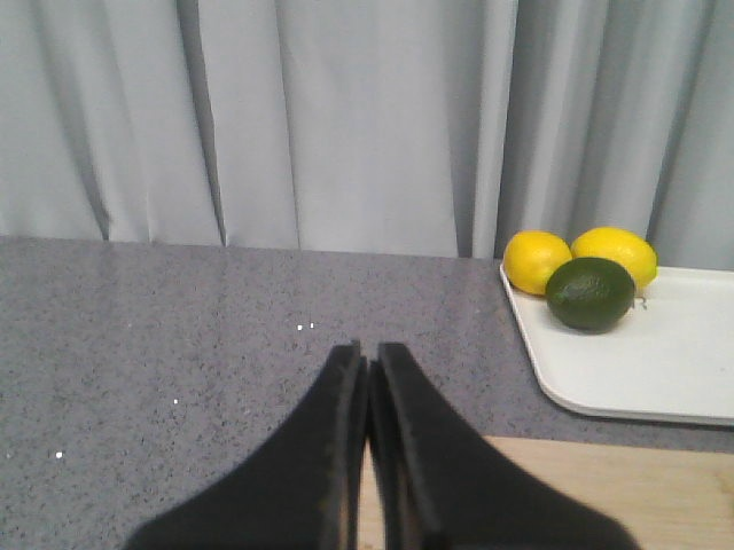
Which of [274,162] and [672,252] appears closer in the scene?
[274,162]

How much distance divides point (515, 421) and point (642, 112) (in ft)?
1.31

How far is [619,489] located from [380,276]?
336mm

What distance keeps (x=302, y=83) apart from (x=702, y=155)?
18.20 inches

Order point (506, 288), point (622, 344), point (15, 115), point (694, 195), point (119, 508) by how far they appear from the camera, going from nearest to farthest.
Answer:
point (119, 508), point (622, 344), point (506, 288), point (15, 115), point (694, 195)

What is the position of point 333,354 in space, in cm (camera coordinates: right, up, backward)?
(-0.7, -2.2, -11.6)

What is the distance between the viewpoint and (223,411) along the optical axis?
40.0cm

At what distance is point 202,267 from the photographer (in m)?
0.62

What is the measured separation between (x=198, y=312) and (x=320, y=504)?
0.49 meters

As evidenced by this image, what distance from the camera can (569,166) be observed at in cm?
67.1

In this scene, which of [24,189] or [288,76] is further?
[24,189]

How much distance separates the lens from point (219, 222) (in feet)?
2.20

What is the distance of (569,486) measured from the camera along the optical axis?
32.9 centimetres

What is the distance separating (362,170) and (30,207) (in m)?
0.39

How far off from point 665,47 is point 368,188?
1.128 feet

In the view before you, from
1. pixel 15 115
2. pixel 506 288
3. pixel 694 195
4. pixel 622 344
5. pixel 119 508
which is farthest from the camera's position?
pixel 694 195

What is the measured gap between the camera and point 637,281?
1.826 ft

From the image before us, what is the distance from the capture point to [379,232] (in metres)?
0.67

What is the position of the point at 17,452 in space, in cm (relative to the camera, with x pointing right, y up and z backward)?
(-22.2, -12.8, -35.9)

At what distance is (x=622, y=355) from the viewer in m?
0.48

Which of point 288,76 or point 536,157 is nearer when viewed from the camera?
point 288,76

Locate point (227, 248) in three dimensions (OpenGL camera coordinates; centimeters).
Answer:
(-16.8, 0.2, -67.3)

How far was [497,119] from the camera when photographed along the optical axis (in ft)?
2.01
